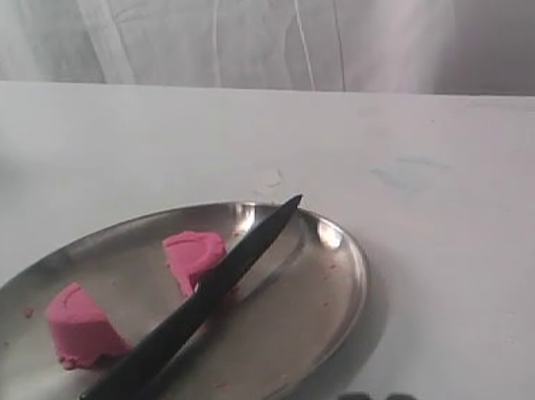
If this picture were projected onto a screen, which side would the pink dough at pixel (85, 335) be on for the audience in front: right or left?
Left
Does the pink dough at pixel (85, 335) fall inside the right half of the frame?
No
